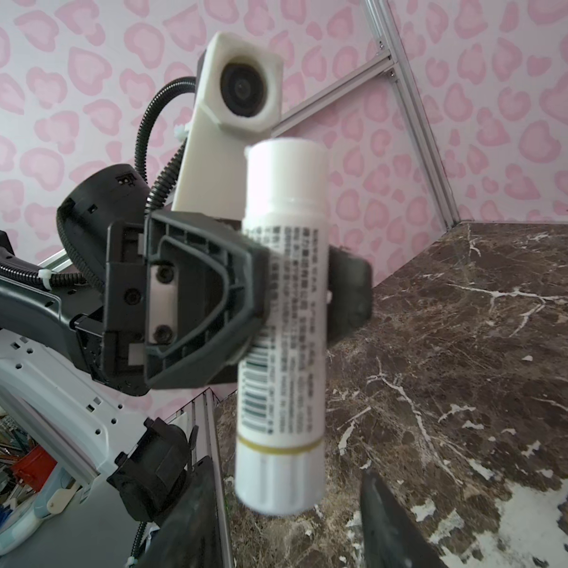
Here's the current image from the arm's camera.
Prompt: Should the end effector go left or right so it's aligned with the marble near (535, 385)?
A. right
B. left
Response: A

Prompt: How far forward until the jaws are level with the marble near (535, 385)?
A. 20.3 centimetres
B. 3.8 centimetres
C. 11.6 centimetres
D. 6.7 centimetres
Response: A

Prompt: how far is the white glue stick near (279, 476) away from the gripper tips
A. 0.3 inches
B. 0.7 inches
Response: B

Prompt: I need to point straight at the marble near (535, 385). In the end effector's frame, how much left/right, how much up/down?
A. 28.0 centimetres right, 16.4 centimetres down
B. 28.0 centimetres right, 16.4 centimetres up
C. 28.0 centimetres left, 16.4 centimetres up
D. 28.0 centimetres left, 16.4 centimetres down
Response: A

